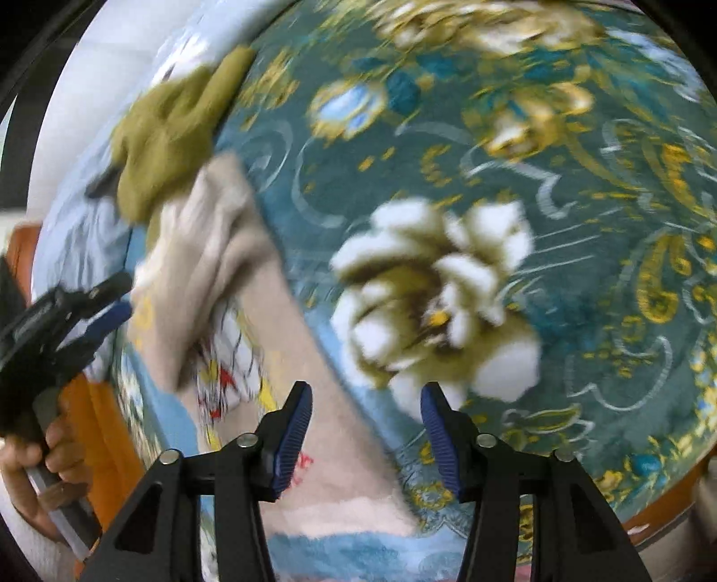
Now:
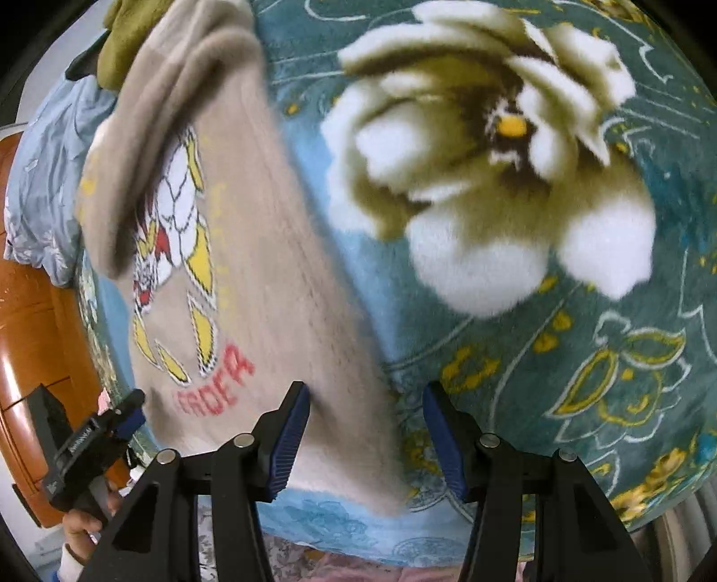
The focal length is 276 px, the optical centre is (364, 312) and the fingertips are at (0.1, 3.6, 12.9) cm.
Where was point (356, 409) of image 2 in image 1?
[373, 475]
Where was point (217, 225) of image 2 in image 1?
[276, 380]
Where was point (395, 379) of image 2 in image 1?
[396, 459]
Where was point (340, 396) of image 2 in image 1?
[364, 469]
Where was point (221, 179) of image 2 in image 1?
[271, 348]
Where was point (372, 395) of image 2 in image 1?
[382, 467]
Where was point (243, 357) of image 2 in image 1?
[305, 455]
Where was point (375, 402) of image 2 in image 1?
[385, 471]
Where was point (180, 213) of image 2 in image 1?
[241, 363]
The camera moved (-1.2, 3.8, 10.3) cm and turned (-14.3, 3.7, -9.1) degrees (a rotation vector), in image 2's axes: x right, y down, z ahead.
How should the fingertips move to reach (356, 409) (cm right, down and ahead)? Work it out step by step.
Same point in image 1: (373, 475)
Lens distortion: too large to triangulate
Depth by eye ≈ 12.5 cm
Right of the camera ≈ -0.4 cm
Down from the camera ≈ 4.6 cm
From the fingertips = (right, down, depth) - fingertips = (-0.4, 4.6, 12.5) - (0.1, 3.6, 12.9) = (-0.5, 1.0, -0.4) cm
Between the fingers? yes
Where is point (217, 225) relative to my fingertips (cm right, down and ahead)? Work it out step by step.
Same point in image 1: (276, 380)
Lens distortion: too large to triangulate
Depth by eye ≈ 13.6 cm
Right of the camera ≈ -8.5 cm
Down from the camera ≈ -5.0 cm
From the fingertips = (right, down, depth) - fingertips = (-8.5, -5.0, 13.6) - (0.1, 3.6, 12.9) = (-8.6, -8.6, 0.7) cm
Between the fingers? no
